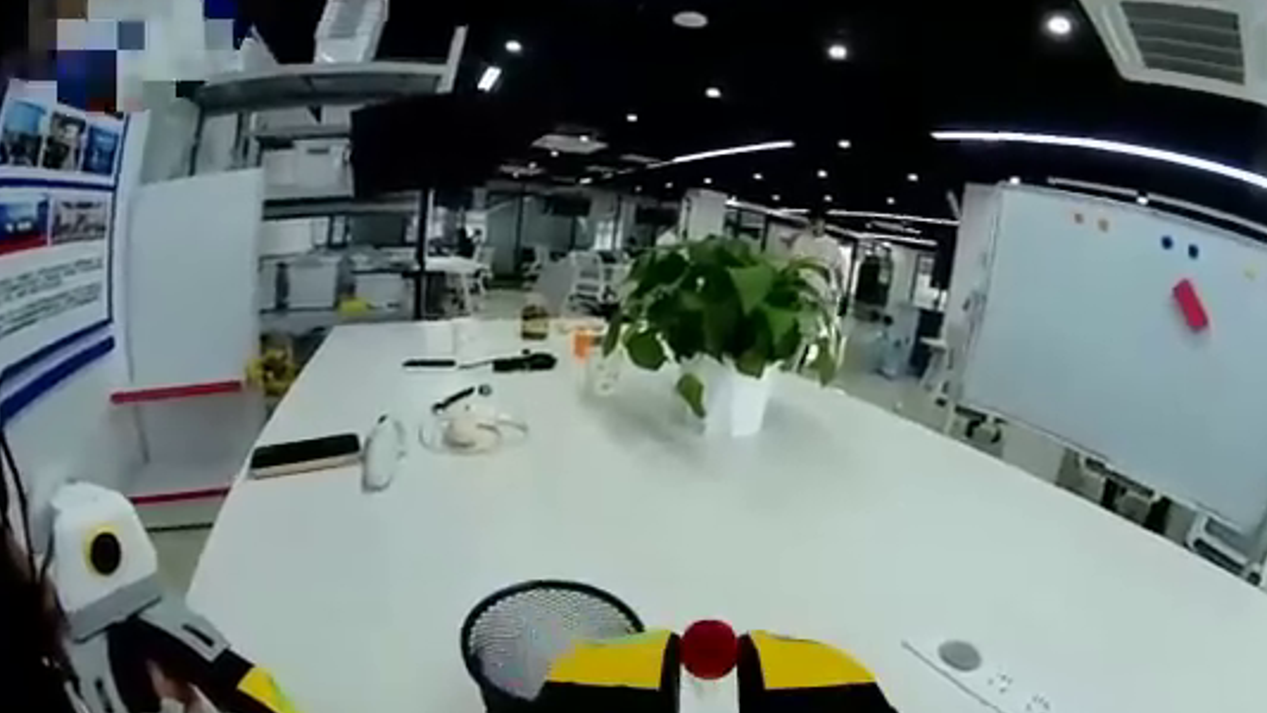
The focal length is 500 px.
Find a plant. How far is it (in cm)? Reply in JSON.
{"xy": [721, 300], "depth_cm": 66.1}
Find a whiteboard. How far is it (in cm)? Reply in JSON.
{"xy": [1087, 352], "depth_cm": 88.9}
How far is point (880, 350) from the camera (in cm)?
499.1
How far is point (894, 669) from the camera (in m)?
0.336
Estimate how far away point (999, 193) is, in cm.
102.8
